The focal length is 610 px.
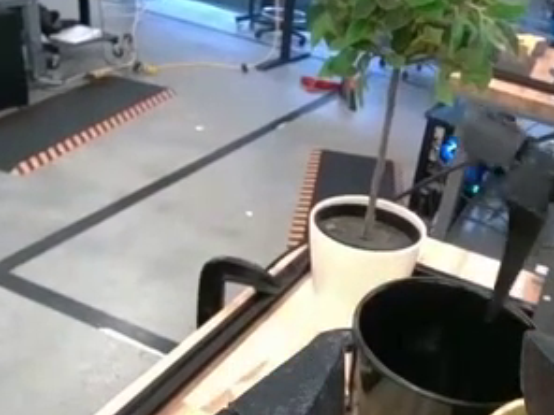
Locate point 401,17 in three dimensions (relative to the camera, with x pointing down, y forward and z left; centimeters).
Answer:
(-17.3, 55.5, -11.5)

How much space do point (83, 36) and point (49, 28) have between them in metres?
0.220

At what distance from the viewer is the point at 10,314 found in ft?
6.971

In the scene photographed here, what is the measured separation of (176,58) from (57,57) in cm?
92.2

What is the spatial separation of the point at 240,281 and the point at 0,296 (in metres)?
1.708

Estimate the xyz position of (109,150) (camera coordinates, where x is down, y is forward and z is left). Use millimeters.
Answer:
(-293, 3423, 864)

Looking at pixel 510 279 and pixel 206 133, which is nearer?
pixel 510 279

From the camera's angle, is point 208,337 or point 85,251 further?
point 85,251

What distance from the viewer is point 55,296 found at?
2.234m

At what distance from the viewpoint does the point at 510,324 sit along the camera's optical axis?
0.344m

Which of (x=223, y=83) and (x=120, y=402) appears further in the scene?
(x=223, y=83)

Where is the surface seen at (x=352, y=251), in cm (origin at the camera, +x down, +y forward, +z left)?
(4.7, 64.1, -8.2)

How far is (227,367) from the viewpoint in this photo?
0.669 m

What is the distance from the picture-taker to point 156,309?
7.229ft

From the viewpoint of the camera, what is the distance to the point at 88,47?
487.2 centimetres

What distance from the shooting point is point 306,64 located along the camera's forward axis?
5.455m

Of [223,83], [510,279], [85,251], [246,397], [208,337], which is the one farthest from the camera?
[223,83]

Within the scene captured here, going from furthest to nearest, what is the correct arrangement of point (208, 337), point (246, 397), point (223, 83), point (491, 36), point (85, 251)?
point (223, 83) → point (85, 251) → point (208, 337) → point (491, 36) → point (246, 397)

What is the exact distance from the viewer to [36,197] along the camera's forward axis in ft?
9.481

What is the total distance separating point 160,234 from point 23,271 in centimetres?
54.4

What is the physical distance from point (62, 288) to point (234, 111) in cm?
220.7

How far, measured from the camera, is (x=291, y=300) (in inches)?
31.33

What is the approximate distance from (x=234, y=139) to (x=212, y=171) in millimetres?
509
